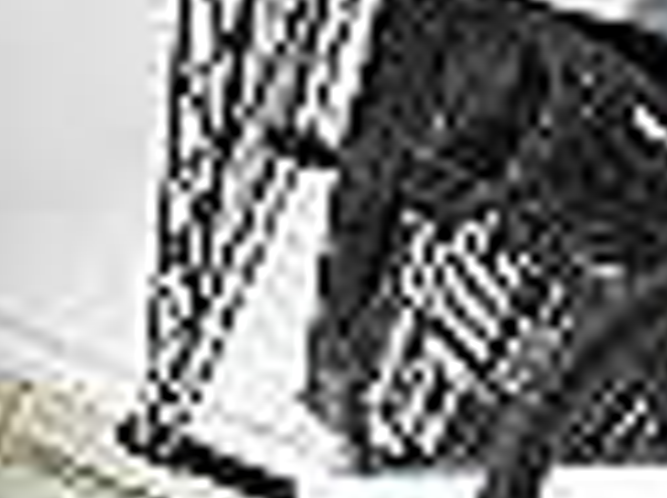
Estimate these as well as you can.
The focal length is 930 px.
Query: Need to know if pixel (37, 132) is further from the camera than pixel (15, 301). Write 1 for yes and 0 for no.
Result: 0
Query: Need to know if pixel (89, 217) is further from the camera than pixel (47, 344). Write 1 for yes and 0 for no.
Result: 0
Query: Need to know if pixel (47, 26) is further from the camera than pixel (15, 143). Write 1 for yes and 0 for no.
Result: 0
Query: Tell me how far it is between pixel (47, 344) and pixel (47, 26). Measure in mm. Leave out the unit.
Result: 812
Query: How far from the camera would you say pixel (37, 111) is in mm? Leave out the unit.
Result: 1046
